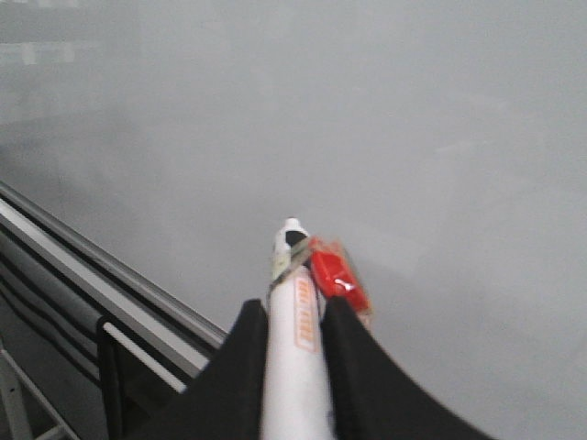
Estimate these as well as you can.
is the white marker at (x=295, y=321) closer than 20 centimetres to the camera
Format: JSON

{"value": true}

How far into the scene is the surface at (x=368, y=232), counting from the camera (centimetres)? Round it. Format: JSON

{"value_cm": 26}

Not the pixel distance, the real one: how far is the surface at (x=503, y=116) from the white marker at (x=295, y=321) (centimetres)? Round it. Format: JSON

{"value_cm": 15}

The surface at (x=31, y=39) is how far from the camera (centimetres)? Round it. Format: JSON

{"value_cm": 45}

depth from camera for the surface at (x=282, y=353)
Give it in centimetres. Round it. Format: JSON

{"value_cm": 10}

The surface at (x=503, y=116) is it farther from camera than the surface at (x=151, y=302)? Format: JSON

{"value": false}

